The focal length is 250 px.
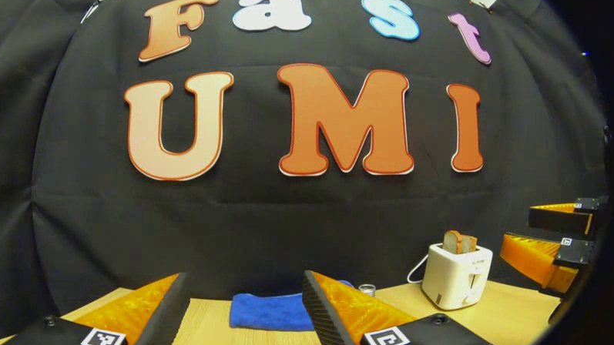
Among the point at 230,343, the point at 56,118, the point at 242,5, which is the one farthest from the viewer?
the point at 242,5

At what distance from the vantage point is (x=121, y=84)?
545 mm

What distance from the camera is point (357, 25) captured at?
0.65 meters

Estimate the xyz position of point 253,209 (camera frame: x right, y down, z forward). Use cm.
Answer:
(-12.8, 10.3, 58.9)

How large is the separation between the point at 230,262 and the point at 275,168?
1.004 ft

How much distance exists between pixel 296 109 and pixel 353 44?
0.31 meters

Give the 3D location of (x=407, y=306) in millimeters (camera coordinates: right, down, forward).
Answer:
(299, 395, 531)

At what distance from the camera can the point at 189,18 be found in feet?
1.93

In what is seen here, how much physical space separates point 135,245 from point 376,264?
26.60 inches

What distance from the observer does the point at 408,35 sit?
684 millimetres

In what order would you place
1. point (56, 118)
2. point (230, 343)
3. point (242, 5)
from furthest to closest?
point (242, 5) → point (56, 118) → point (230, 343)

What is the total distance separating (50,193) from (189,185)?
1.492ft

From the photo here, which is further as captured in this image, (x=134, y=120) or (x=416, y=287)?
(x=416, y=287)

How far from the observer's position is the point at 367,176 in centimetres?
62.3

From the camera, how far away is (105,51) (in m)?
0.52

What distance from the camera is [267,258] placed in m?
0.60

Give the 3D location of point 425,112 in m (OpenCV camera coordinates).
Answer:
(0.358, -0.191, 0.645)

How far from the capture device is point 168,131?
0.57m

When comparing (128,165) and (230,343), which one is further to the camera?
(128,165)

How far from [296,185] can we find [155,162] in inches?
14.65

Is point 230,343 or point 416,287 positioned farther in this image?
point 416,287

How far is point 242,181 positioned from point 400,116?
46.2 centimetres

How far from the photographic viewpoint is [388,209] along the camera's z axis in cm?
63.1
